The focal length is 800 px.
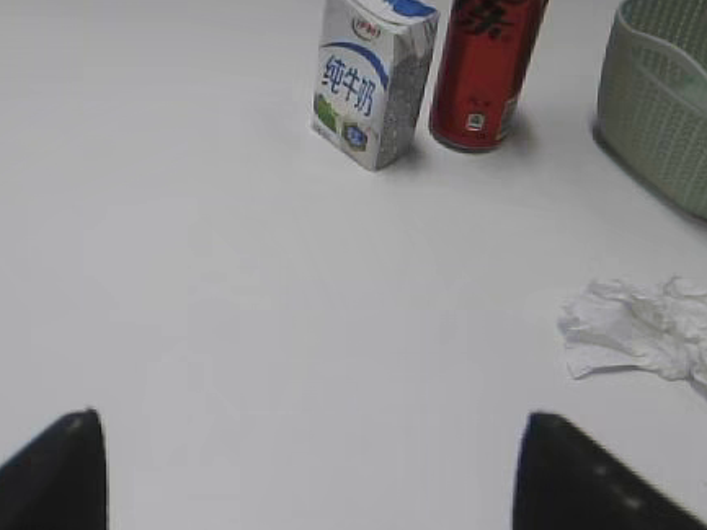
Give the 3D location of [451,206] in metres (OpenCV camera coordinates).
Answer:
(0.060, -0.036, 0.503)

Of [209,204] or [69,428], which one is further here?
[209,204]

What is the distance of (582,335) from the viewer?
438 mm

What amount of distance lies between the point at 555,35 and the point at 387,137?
0.241 meters

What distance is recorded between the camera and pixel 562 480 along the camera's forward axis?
103 millimetres

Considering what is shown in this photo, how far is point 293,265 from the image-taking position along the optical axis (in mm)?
454

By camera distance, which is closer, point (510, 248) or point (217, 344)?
point (217, 344)

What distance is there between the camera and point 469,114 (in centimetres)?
51.7

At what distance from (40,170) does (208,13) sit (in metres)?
0.221

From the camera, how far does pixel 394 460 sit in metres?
0.375

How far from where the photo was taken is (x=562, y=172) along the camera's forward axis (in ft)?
1.772

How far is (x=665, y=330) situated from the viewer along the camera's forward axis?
0.444 m

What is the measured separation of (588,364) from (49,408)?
0.888 feet

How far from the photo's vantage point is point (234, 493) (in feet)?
1.162

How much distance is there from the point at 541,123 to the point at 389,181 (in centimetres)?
13.3

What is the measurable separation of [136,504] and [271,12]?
435 mm

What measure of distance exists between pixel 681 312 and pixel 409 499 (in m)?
0.191

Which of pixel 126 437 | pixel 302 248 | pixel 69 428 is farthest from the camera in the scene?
pixel 302 248

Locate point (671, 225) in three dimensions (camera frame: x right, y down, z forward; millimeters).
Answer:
(195, -24, 513)

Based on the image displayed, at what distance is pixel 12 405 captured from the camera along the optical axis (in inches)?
14.62

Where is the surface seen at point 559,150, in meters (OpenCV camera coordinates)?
(0.138, -0.077, 0.555)

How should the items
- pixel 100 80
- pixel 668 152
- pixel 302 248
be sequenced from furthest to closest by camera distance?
1. pixel 100 80
2. pixel 668 152
3. pixel 302 248

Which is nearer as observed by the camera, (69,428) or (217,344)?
(69,428)
